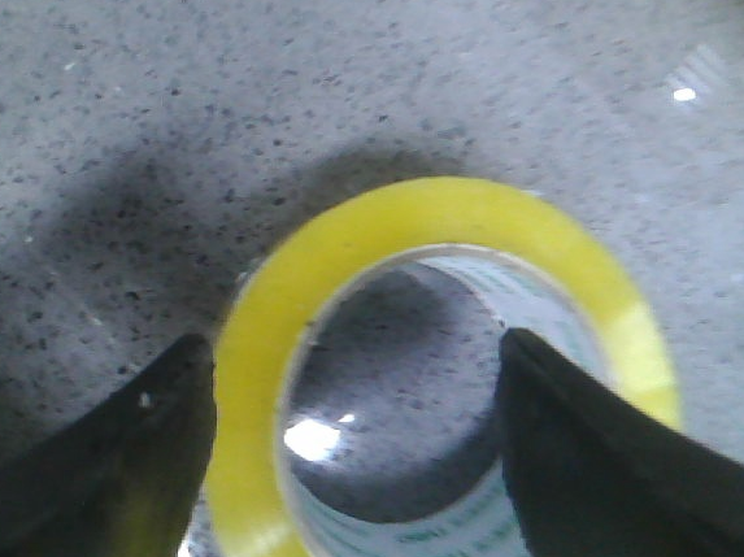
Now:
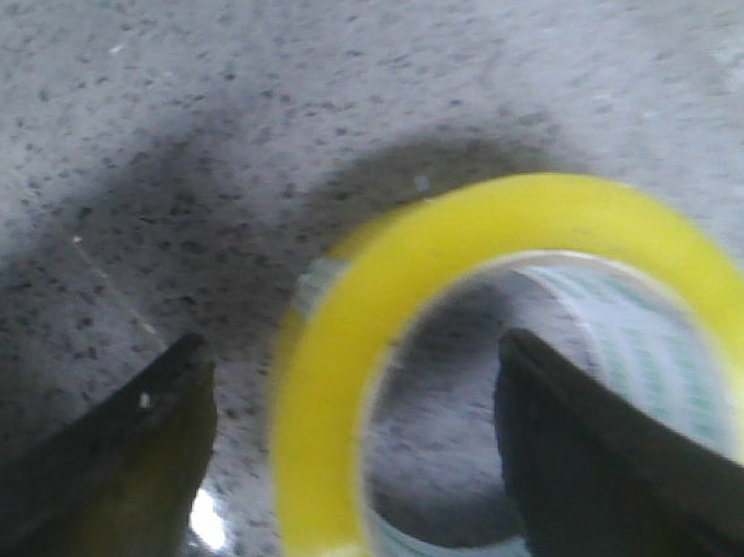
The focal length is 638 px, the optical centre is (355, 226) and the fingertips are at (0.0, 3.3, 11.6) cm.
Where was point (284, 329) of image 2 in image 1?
[221, 320]
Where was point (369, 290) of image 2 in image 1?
[290, 278]
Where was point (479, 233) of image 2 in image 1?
[389, 226]
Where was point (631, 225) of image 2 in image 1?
[521, 221]
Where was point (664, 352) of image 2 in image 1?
[557, 336]
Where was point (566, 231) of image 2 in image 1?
[464, 226]
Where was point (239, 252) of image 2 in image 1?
[182, 251]
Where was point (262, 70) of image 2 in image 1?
[205, 87]
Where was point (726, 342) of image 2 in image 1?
[604, 324]
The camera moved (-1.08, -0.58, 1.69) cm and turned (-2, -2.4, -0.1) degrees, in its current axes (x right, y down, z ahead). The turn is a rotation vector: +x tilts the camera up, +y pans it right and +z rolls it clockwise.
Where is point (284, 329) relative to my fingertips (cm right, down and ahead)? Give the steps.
Match in image 1: (221, 320)
Lens distortion: small
With the camera's turn undone = (221, 320) rotated by (2, 2.4, 0.1) degrees = (249, 296)
Parallax in x = 249 - 284 = -35 px
Pixels from centre = 249 - 355 = -106 px
Depth = (focal length × move right - pixels from centre × move ahead) / parallax = (638 × (-1.08) - (-106) × 1.69) / (-35) = (-689.04 - (-179.14)) / (-35) = -509.9 / (-35) = 14.6 cm
Right of the camera = (x - centre x) × depth / focal length = (284 - 355) × 14.6 / 638 = -1.6 cm
Down from the camera = (y - centre y) × depth / focal length = (329 - 226) × 14.6 / 638 = 2.4 cm
Offset = (right, down, depth) - fingertips = (-1.6, 2.4, 14.6) - (0.0, 3.3, 11.6) = (-1.6, -0.9, 3.0) cm
Would the fingertips close on that exact spot? no
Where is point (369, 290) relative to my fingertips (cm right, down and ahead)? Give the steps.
Match in image 1: (290, 278)
Lens distortion: small
With the camera's turn undone = (290, 278) rotated by (2, 2.4, 0.1) degrees = (317, 255)
Parallax in x = 317 - 369 = -52 px
Pixels from centre = 317 - 355 = -38 px
Depth = (focal length × move right - pixels from centre × move ahead) / parallax = (638 × (-1.08) - (-38) × 1.69) / (-52) = (-689.04 - (-64.22)) / (-52) = -624.82 / (-52) = 12.0 cm
Right of the camera = (x - centre x) × depth / focal length = (369 - 355) × 12.0 / 638 = 0.3 cm
Down from the camera = (y - centre y) × depth / focal length = (290 - 226) × 12.0 / 638 = 1.2 cm
Offset = (right, down, depth) - fingertips = (0.3, 1.2, 12.0) - (0.0, 3.3, 11.6) = (0.3, -2.1, 0.4) cm
Would the fingertips close on that exact spot? no
